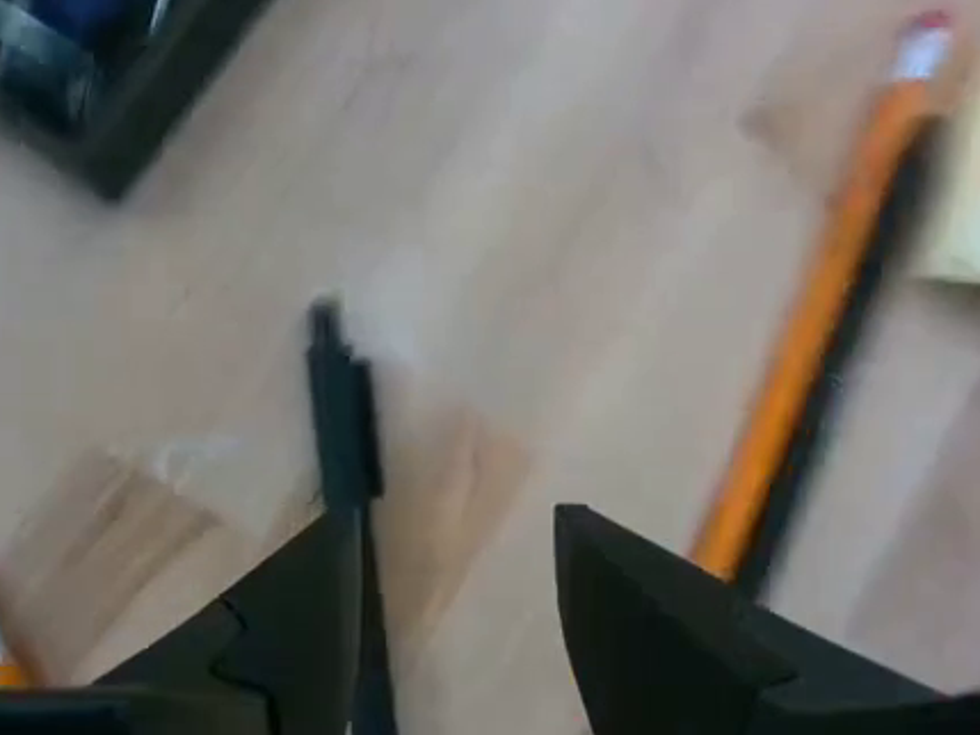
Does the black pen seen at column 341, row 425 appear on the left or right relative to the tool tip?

I'm going with left.

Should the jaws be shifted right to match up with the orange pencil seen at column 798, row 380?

yes

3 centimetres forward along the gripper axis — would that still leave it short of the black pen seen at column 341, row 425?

yes

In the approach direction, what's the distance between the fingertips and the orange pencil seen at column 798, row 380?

3.0 inches in the pointing direction.

